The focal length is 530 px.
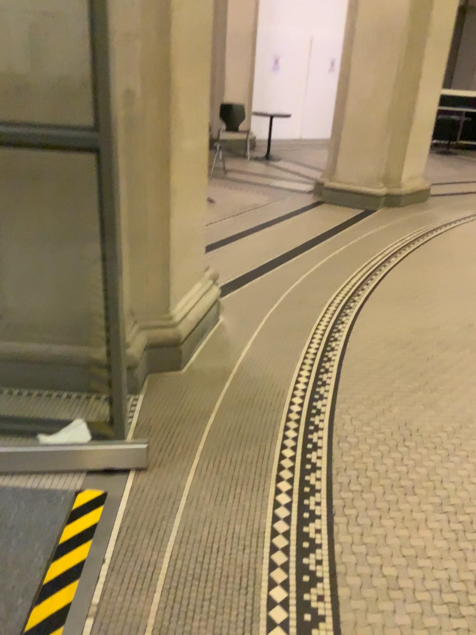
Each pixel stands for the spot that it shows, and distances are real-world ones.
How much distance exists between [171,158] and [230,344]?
1.04 meters

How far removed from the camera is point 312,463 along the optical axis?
2.04 m

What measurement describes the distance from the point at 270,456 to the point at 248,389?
1.54 feet

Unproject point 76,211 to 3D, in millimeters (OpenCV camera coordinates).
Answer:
(-660, -411, 2168)

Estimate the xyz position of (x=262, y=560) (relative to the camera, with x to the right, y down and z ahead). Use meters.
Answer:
(0.08, 0.77, 1.62)

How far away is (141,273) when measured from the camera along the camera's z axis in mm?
2441

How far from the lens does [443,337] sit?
10.1 ft

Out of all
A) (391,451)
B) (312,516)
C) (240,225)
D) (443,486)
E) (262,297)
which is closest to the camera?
(312,516)

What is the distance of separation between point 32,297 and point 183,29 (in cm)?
132

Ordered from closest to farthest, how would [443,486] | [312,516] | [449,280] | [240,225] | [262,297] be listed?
1. [312,516]
2. [443,486]
3. [262,297]
4. [449,280]
5. [240,225]

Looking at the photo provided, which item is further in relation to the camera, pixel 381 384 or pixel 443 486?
pixel 381 384

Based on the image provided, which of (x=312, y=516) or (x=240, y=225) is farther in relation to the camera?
(x=240, y=225)

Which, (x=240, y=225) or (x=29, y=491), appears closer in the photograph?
(x=29, y=491)

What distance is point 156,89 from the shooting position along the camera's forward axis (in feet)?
7.18

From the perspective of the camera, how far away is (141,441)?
6.78ft

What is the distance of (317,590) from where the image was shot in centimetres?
154

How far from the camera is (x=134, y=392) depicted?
2.12 metres

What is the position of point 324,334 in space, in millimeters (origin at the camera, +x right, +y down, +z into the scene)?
(510, 141, 3057)

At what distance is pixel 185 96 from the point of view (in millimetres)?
2357

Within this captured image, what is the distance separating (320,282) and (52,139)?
2498mm

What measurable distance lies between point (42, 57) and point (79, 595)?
5.87ft

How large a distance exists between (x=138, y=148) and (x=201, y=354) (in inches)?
42.5

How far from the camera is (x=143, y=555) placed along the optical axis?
1.60 m
